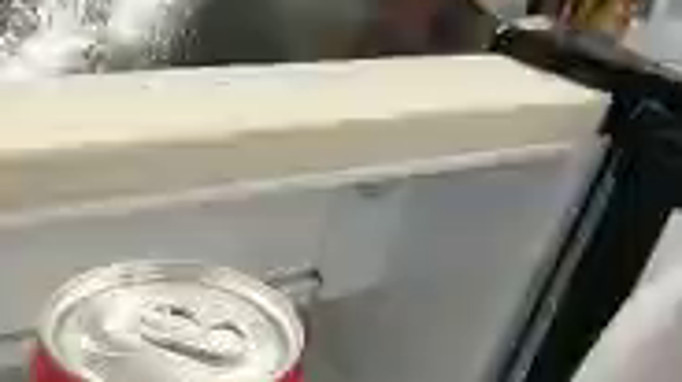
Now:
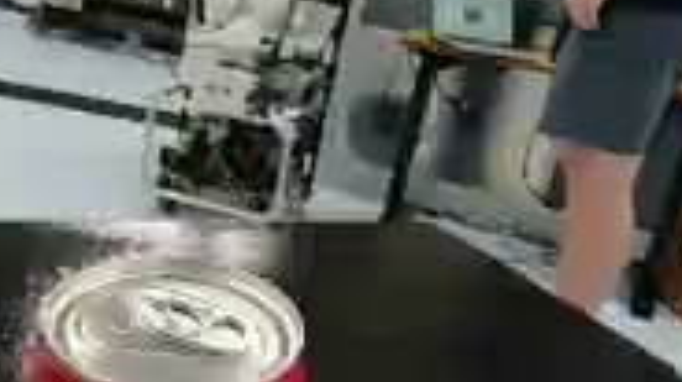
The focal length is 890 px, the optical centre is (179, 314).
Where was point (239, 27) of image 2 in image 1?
out of view
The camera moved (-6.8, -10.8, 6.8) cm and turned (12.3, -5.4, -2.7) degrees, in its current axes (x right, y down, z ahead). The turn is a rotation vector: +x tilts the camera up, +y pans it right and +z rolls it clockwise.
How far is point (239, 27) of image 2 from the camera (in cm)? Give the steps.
Same point in image 1: out of view, so can't triangulate
Depth ≈ 290.0 cm
